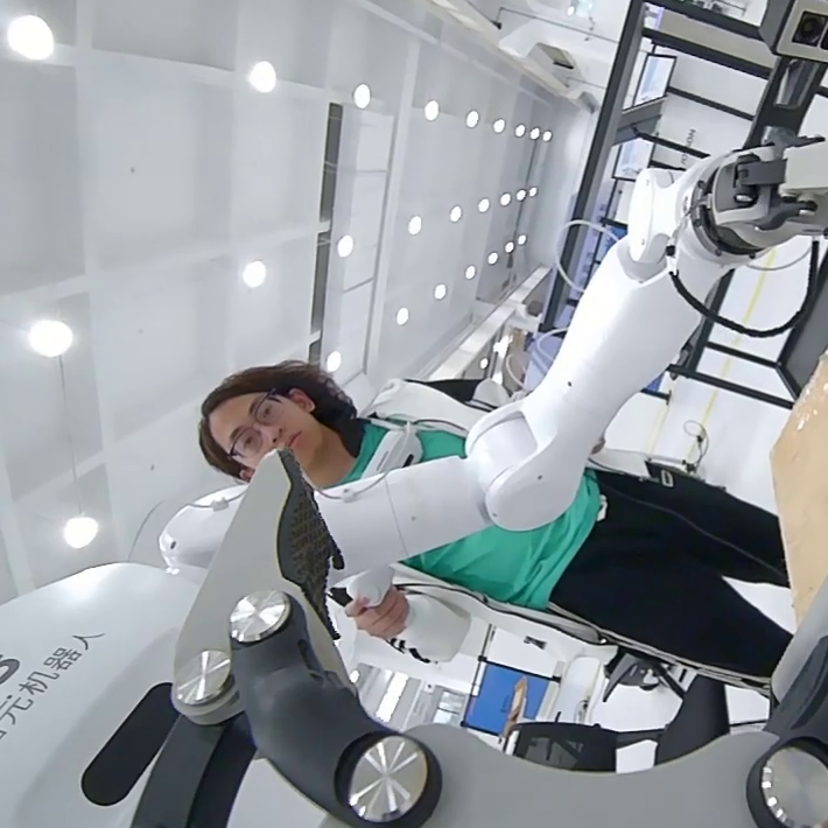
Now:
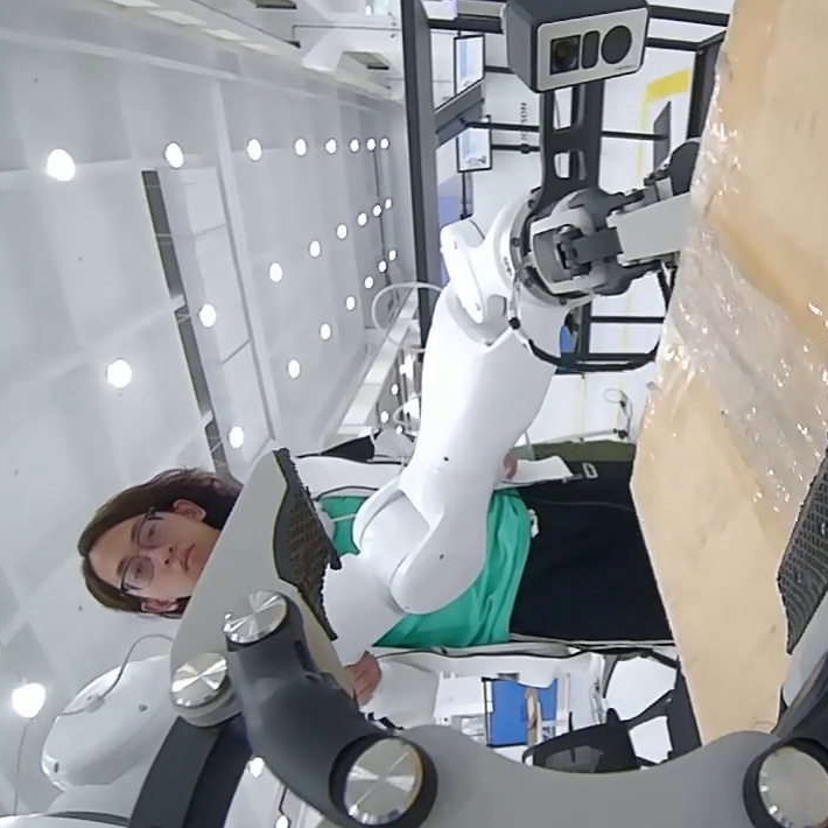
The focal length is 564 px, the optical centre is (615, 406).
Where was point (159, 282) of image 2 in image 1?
[313, 204]
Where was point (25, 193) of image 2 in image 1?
[224, 92]
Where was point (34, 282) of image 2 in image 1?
[212, 170]
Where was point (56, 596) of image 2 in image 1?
[136, 450]
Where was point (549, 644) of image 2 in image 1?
[582, 625]
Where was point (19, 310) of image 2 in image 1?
[192, 190]
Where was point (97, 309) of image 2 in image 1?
[256, 209]
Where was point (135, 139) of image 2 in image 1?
[333, 72]
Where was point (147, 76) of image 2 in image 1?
[361, 19]
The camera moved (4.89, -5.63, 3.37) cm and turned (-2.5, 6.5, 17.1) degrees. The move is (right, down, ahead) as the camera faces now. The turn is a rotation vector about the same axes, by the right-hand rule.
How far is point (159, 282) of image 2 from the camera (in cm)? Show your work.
In image 1: (313, 204)
Lens distortion: too large to triangulate
Depth: about 404.9 cm
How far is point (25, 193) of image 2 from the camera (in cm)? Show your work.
In image 1: (224, 92)
Lens distortion: too large to triangulate
Depth: about 307.8 cm
